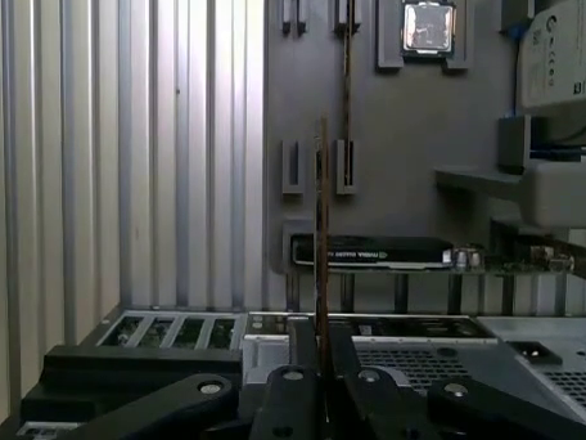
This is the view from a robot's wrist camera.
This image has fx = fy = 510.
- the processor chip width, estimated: 34 mm.
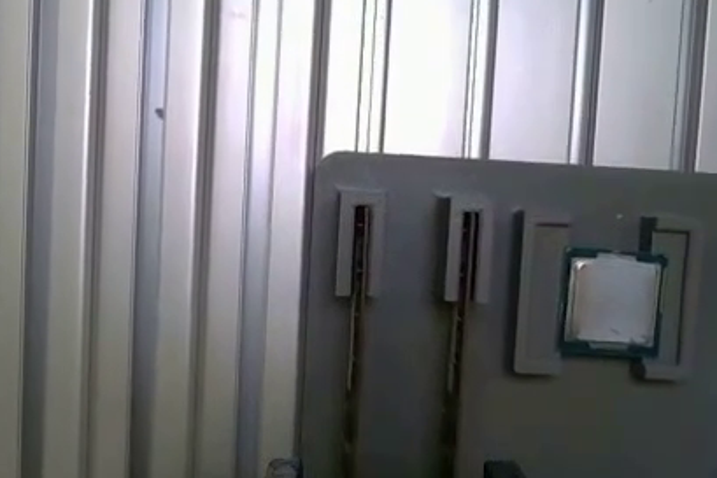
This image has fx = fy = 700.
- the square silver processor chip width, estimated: 32 mm.
